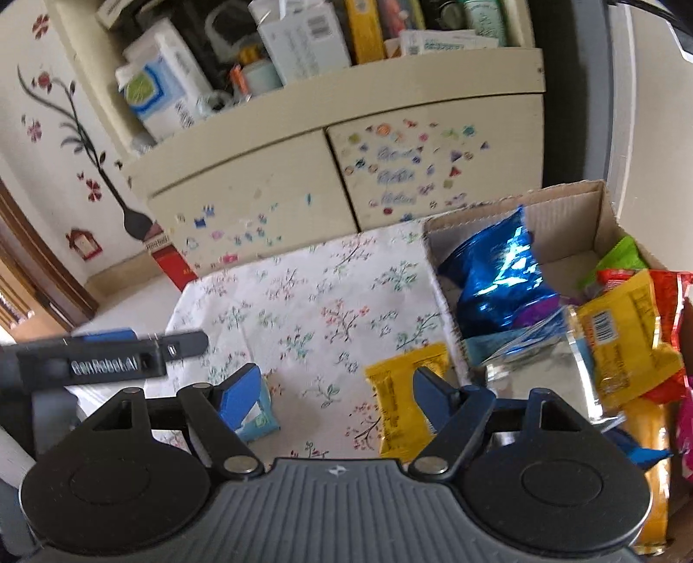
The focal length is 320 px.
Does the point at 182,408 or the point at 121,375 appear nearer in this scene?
the point at 182,408

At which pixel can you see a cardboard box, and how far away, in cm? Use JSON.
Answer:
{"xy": [563, 208], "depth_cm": 23.0}

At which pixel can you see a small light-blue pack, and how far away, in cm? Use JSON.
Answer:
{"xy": [260, 418], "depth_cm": 25.0}

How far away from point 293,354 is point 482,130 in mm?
327

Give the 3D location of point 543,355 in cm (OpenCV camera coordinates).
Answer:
(10.9, 3.2, 14.3)

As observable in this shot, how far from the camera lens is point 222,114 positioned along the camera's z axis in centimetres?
30.3

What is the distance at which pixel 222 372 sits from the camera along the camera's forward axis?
32.0 cm

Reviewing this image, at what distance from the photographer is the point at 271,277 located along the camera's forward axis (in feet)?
1.36

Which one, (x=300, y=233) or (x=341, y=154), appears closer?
(x=341, y=154)

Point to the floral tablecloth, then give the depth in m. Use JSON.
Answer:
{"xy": [312, 312], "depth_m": 0.343}

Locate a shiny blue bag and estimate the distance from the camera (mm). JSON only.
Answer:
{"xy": [498, 277], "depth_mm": 196}

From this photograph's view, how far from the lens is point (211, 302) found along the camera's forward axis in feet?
1.36

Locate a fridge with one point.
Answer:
(658, 130)

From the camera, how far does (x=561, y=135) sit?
0.35m

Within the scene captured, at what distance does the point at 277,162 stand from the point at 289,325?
0.19m

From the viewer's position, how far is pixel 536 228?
0.24m

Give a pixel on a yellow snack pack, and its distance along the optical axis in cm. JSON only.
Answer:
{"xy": [399, 399], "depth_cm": 22.4}

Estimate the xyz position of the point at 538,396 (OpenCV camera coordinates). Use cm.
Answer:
(5.9, 3.0, 7.8)

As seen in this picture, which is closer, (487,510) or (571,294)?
(487,510)

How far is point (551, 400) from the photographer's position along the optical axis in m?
0.07

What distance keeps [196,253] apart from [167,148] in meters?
0.17

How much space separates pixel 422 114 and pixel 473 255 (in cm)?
19.2

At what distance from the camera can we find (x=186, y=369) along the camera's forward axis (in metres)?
0.34
